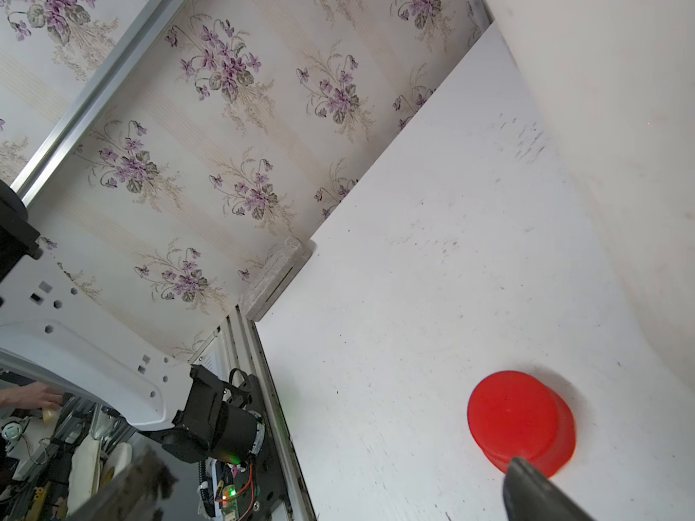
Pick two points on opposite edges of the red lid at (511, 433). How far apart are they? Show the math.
Actual size ≈ 6.5 cm
Opposite edges: (487, 457), (554, 392)
Size in pixels = √((554 − 487)² + (457 − 392)²) = 93 px
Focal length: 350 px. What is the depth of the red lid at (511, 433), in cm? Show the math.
Distance = focal length × actual size ÷ size in pixels = 350 × 6.5 ÷ 93 = 24.5 cm
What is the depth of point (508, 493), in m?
0.092
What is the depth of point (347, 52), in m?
0.620
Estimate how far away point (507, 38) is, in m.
0.119
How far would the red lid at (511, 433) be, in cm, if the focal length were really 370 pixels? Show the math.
Distance = focal length × actual size ÷ size in pixels = 370 × 6.5 ÷ 93 = 25.9 cm
